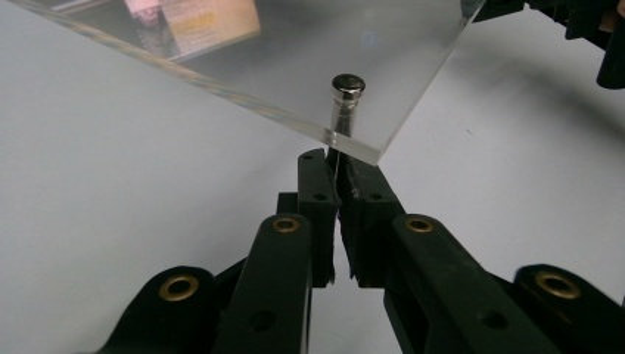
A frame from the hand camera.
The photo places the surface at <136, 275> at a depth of 11.8 cm.
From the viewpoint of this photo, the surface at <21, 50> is 15.9 cm away.
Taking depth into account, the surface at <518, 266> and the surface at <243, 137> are 15.8 cm apart.
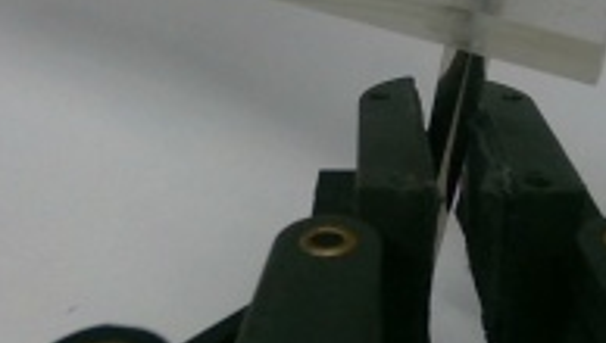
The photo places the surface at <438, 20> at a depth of 7.2 cm.
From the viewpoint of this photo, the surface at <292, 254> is 7.0 cm away.
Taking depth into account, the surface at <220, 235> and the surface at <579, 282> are 9.3 cm apart.
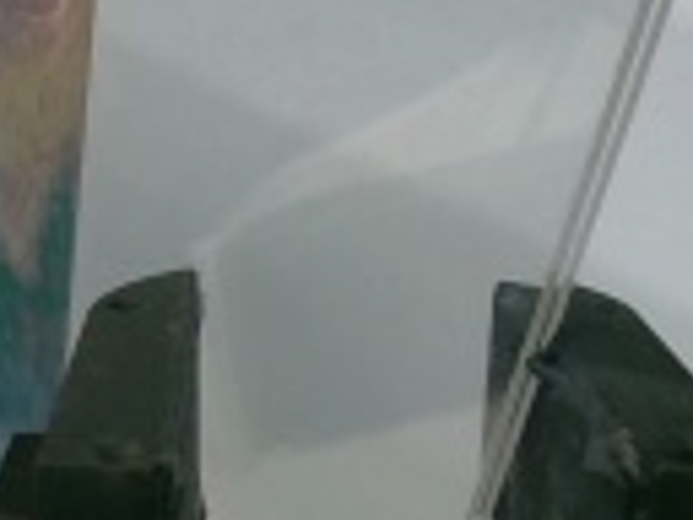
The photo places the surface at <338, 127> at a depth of 8.3 cm.
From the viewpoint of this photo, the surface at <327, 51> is 8.1 cm away.
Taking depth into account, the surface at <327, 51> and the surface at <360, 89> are 0.3 cm apart.
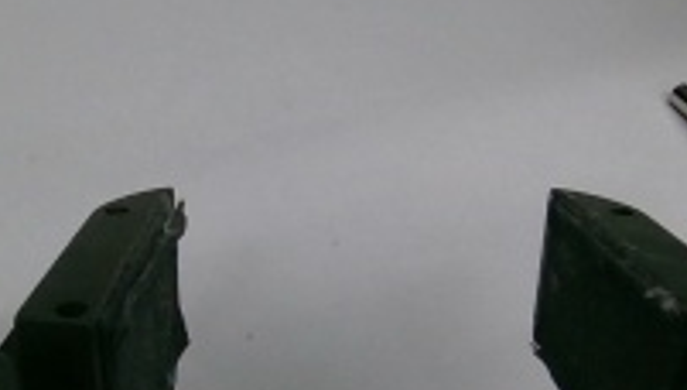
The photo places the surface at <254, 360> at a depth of 13.6 cm.
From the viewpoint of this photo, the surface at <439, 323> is 14.7 cm away.
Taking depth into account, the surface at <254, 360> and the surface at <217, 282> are 1.8 cm apart.
